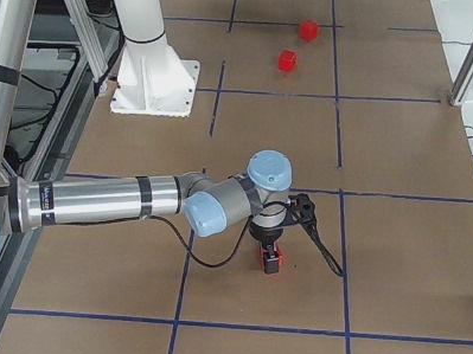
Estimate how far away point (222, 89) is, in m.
1.490
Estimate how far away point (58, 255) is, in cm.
112.2
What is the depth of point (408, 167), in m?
1.295
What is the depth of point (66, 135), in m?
2.496
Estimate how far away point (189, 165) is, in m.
1.301
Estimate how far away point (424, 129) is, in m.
1.382
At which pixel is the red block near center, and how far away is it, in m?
(287, 59), 1.518 m
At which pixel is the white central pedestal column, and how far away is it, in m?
(152, 79), 1.376 m
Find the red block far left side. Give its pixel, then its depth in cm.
(308, 29), 162.1 cm
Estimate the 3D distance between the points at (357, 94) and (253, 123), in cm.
37.5
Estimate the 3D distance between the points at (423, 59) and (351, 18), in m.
0.344
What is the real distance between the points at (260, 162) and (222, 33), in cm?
107.9
